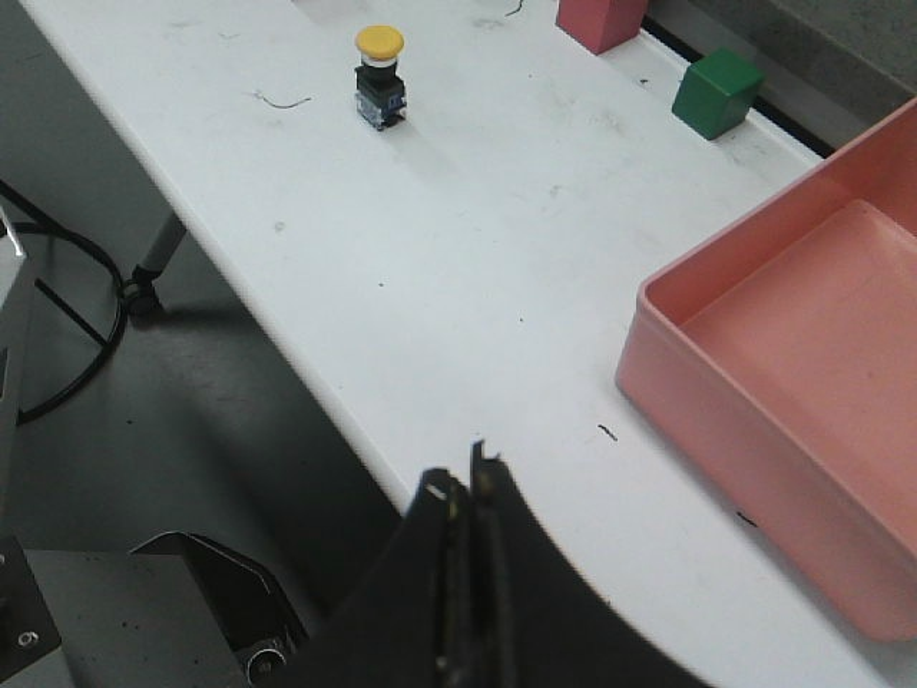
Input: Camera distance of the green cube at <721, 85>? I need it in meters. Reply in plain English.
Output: The green cube at <721, 85> is at a depth of 0.586 meters.
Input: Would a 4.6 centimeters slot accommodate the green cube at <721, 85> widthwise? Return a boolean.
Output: False
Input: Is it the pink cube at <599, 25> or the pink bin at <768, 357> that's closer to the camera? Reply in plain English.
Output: Comparing the pink cube at <599, 25> with the pink bin at <768, 357>, the nearer to the camera is the pink bin.
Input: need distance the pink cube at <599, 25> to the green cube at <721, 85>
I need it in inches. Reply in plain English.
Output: The distance of the pink cube at <599, 25> from the green cube at <721, 85> is about 5.3 inches.
